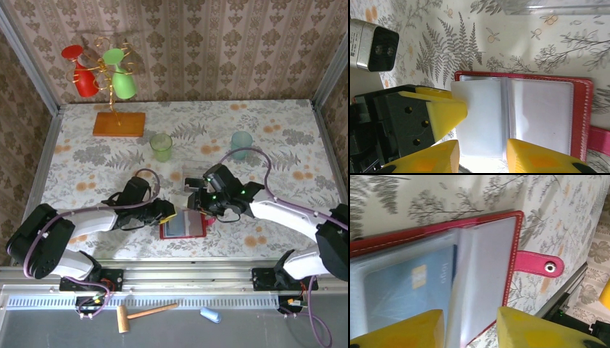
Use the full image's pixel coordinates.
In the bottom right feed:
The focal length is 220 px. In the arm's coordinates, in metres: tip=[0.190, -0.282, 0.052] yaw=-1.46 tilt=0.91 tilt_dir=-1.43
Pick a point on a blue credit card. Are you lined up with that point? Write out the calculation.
Blue credit card: at (411, 277)
Where the gripper would land if lowered straight down: (428, 295)
Error right in the image ~ -0.009 m
Error up in the image ~ 0.014 m
Image right, in the arm's axes = (cos(yaw), sin(yaw)) = (cos(-1.46), sin(-1.46)) = (0.111, -0.994)
Image up, in the arm's axes = (-sin(yaw), cos(yaw)) = (0.994, 0.111)
Move = error right * image right + error up * image up = -0.009 * (0.111, -0.994) + 0.014 * (0.994, 0.111) = (0.013, 0.010) m
Target = tip + move = (0.190, -0.282) + (0.013, 0.010) = (0.203, -0.272) m
Distance to move = sqrt(0.013**2 + 0.010**2) = 0.016 m
Lined up (within 0.02 m)? 0.016 < 0.02, so yes
